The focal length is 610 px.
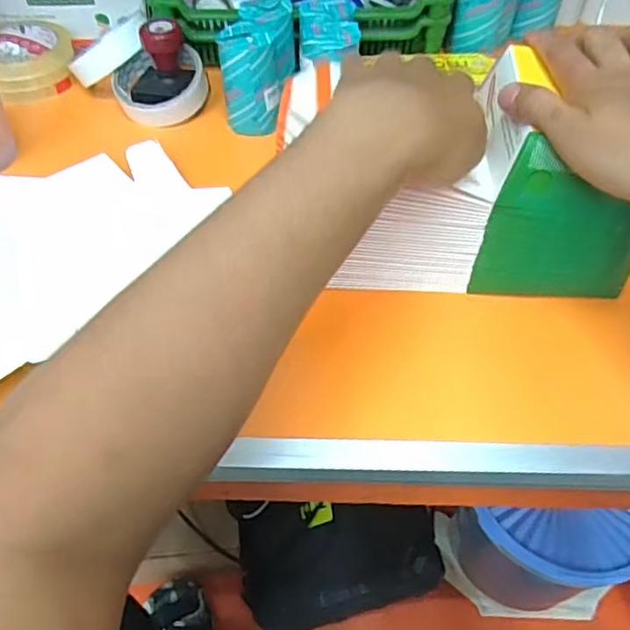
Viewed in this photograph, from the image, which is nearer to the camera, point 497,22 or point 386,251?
point 386,251

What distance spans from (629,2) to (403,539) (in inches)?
28.00

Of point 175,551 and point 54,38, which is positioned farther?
point 175,551

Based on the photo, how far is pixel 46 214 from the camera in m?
0.473

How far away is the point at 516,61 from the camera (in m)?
0.381

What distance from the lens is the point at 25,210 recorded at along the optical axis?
0.470 m

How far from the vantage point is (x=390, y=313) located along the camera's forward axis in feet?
1.441

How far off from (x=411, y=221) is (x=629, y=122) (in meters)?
0.132

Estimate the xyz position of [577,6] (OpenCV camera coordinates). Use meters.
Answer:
(0.305, -0.358, 0.703)

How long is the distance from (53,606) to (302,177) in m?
0.183

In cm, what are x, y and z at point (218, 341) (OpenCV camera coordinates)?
(-3.8, 1.0, 23.7)

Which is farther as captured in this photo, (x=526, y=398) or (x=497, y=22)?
(x=497, y=22)

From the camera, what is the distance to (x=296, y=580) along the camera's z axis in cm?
84.0

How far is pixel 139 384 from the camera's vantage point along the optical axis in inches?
8.71

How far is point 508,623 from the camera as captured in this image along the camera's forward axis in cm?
89.8

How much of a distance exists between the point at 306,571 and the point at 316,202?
708mm

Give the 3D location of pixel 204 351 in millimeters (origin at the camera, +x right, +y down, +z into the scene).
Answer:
(-43, 14, 234)

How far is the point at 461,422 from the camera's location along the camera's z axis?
427 millimetres

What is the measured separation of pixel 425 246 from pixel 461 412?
12.1 cm

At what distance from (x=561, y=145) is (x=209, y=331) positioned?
22.1cm

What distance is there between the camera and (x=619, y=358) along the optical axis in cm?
41.6

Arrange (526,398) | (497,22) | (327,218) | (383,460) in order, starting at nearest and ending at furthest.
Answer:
1. (327,218)
2. (383,460)
3. (526,398)
4. (497,22)

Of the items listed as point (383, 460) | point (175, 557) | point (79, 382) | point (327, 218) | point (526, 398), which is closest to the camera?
point (79, 382)
